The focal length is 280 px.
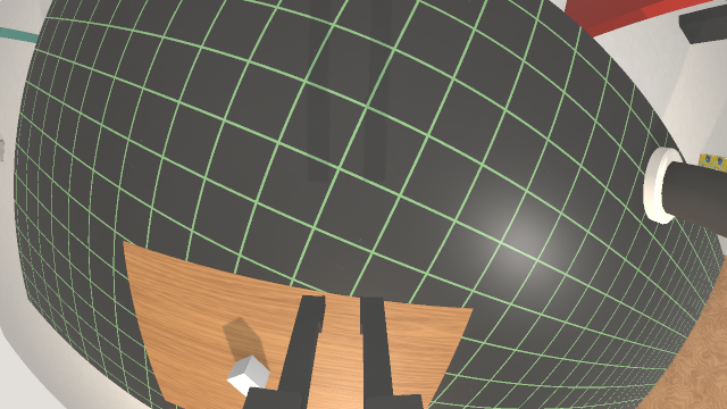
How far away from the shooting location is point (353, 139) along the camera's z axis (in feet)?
0.618

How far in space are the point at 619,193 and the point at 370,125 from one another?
10.25 inches

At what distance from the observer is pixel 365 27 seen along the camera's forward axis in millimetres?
171

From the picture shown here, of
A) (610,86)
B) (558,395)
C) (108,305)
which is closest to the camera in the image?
(610,86)

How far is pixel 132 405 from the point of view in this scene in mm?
1286

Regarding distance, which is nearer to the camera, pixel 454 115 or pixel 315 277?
pixel 454 115

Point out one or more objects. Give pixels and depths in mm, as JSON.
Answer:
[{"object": "block", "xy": [248, 374], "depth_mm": 205}]

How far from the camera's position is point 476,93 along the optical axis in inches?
7.17

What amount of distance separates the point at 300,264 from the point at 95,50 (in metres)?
0.305

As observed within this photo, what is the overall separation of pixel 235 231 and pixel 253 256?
0.024 meters

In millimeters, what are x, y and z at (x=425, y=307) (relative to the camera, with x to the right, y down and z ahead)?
(51, 85, 218)

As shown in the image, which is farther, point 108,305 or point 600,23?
point 600,23

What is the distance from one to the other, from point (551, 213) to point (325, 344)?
22.8 cm

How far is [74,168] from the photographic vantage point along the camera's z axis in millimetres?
184

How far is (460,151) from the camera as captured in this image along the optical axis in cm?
19.1

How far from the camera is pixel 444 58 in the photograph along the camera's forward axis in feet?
0.578

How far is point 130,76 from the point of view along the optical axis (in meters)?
0.169

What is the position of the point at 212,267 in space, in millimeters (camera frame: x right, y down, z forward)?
(-126, 53, 207)
